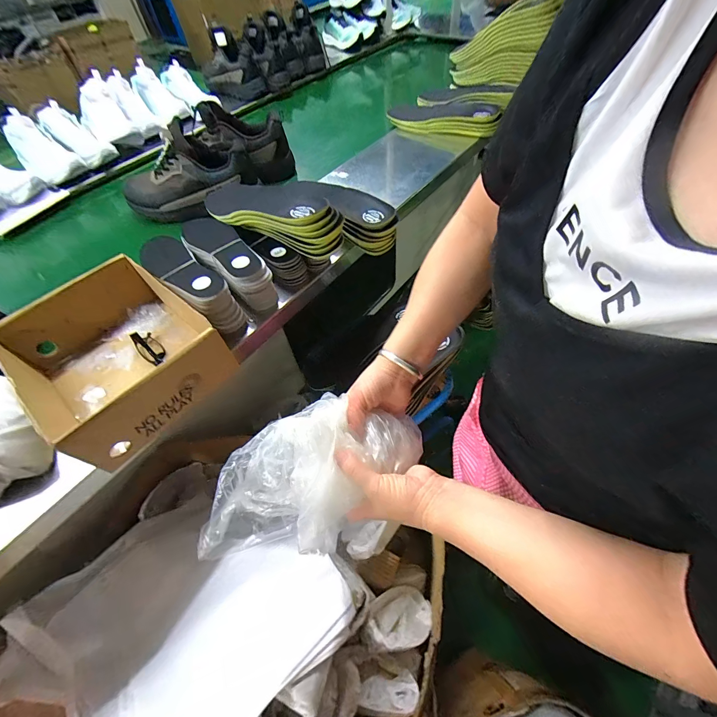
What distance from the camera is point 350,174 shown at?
2.766 ft

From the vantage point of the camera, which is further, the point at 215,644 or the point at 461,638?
the point at 461,638

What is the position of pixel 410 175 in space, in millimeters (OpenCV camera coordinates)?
(127, -446, 824)

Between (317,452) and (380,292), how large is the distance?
0.949 metres

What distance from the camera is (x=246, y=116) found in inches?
46.90

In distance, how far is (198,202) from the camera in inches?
31.50

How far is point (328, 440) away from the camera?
33.8cm

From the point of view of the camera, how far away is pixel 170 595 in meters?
0.559

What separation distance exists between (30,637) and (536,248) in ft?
2.688

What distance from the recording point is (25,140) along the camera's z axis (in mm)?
861

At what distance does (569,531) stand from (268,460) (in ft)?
0.914

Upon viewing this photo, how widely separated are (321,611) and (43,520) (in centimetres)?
40.5

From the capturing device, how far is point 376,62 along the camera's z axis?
1586 millimetres

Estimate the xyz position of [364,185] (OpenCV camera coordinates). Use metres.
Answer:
(0.015, -0.415, 0.811)

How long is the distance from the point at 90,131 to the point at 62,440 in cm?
110.3

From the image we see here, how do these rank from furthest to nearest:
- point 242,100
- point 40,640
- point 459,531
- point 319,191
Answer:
point 242,100, point 319,191, point 40,640, point 459,531

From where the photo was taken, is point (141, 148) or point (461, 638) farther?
point (141, 148)

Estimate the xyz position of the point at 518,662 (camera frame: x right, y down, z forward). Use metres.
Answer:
(0.357, 0.679, 0.756)

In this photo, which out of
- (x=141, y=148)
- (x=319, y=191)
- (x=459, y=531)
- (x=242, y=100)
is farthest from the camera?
(x=242, y=100)

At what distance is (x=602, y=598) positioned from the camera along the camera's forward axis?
0.734ft

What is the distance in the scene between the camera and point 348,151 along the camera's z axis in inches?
42.05

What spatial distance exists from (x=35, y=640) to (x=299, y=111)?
1513 millimetres
